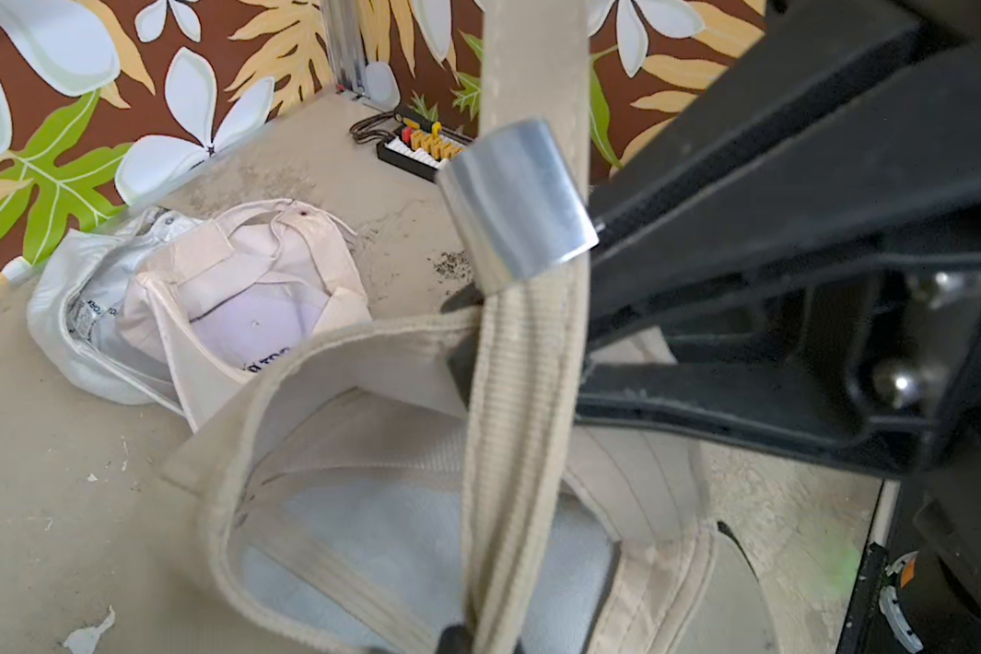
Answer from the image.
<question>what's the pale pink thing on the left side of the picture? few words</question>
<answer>a baseball cap</answer>
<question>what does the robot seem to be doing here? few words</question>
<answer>picking up a cap by its strap</answer>
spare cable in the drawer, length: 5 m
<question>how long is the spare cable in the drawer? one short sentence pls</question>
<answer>The spare cable is 5 m long.</answer>
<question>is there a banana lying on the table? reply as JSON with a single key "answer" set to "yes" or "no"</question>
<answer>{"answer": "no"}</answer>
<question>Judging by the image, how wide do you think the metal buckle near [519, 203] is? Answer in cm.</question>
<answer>1.8</answer>
